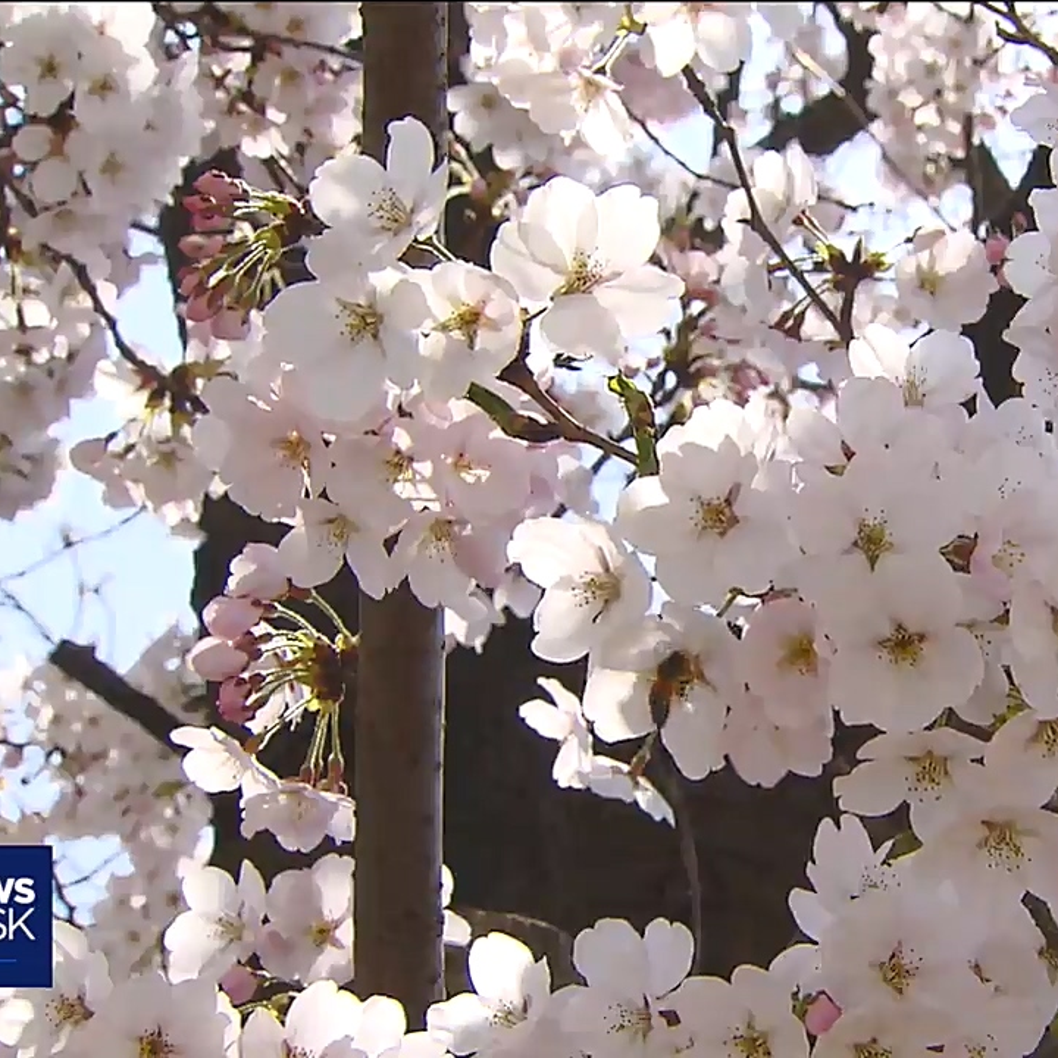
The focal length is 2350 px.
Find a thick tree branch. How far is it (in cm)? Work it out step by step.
Position in the image: (115, 691)
Endpoints: (56, 647), (182, 750)
Apparent span = √((182 - 56)² + (750 - 647)²) = 163 px
Real span ≈ 5.4 cm
Distance from the camera = focal length · real span / apparent span = 2350 · 5.4 / 163 = 77.9 cm
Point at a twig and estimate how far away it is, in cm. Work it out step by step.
Position in the image: (756, 206)
Endpoints: (685, 71), (847, 343)
Apparent span = √((847 - 685)² + (343 - 71)²) = 317 px
Real span ≈ 8.2 cm
Distance from the camera = focal length · real span / apparent span = 2350 · 8.2 / 317 = 60.8 cm
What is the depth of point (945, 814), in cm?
41.6
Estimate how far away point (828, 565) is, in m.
0.402
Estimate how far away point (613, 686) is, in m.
0.431
